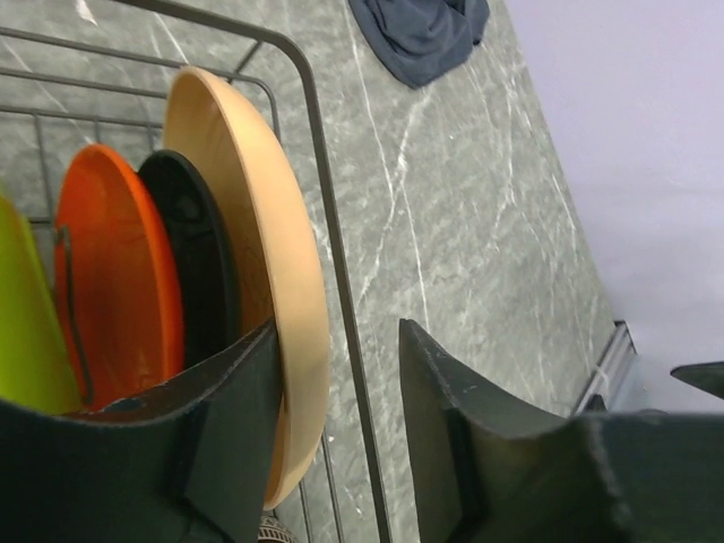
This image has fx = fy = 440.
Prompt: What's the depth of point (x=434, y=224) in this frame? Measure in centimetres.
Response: 49.2

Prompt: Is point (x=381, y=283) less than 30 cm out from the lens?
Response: no

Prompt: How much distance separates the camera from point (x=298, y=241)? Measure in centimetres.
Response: 13.5

